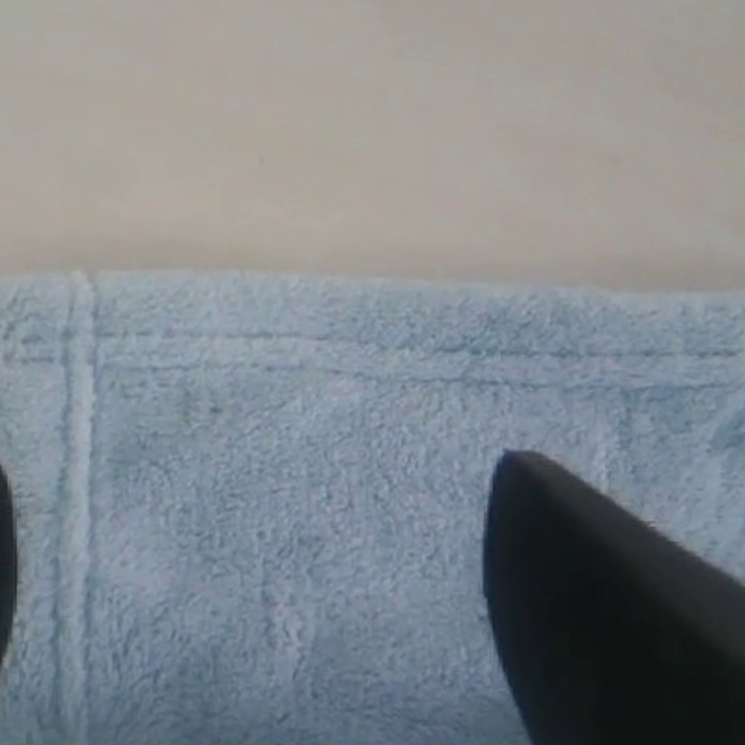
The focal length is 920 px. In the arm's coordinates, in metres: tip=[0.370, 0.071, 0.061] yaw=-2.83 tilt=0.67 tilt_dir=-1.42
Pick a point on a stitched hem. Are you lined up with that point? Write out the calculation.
Stitched hem: at (79, 477)
Going straight down, the gripper lands at: (212, 582)
Gap right in the picture ≈ -0.029 m
Gap up in the picture ≈ 0.022 m
Picture right, in the arm's axes = (cos(yaw), sin(yaw)) = (cos(-2.83), sin(-2.83)) = (-0.952, -0.307)
Picture up, in the arm's axes = (-sin(yaw), cos(yaw)) = (0.307, -0.952)
Move = gap right × picture right + gap up × picture up = -0.029 × (-0.952, -0.307) + 0.022 × (0.307, -0.952) = (0.034, -0.012) m
Goal = tip + move = (0.370, 0.071) + (0.034, -0.012) = (0.404, 0.059) m
Length of the move = √(0.034² + (-0.012)²) = 0.036 m
Lined up (within 0.02 m)? 0.036 ≥ 0.02, so no
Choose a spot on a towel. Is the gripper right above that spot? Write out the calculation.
Towel: at (312, 512)
Going straight down, the gripper lands at: (212, 582)
Gap right in the picture ≈ 0.021 m
Gap up in the picture ≈ 0.014 m
Picture right, in the arm's axes = (cos(yaw), sin(yaw)) = (cos(-2.83), sin(-2.83)) = (-0.952, -0.307)
Picture up, in the arm's axes = (-sin(yaw), cos(yaw)) = (0.307, -0.952)
Move = gap right × picture right + gap up × picture up = 0.021 × (-0.952, -0.307) + 0.014 × (0.307, -0.952) = (-0.016, -0.020) m
Goal = tip + move = (0.370, 0.071) + (-0.016, -0.020) = (0.354, 0.051) m
Length of the move = √((-0.016)² + (-0.020)²) = 0.026 m
Lined up (within 0.02 m)? 0.026 ≥ 0.02, so no
